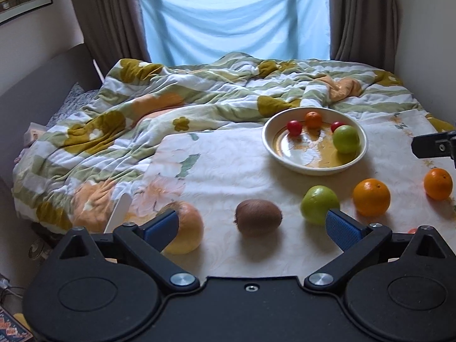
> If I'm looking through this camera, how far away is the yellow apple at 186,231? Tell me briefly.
About 10 in.
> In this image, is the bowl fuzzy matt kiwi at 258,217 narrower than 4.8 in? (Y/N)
Y
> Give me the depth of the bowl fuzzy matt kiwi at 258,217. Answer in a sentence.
I'd say 11 in.
